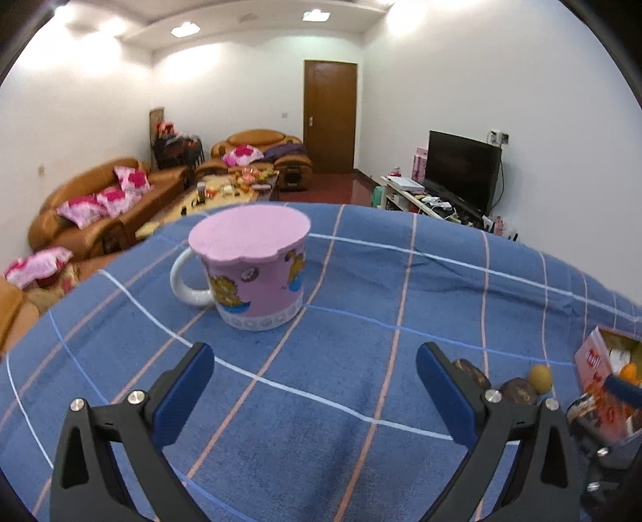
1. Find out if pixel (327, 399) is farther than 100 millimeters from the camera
yes
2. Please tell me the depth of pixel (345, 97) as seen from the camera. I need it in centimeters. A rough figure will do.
332 centimeters
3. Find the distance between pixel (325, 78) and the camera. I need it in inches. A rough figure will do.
122 inches
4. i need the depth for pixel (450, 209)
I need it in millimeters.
1419 millimeters
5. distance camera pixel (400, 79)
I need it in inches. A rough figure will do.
82 inches
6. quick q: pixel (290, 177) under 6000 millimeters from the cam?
yes
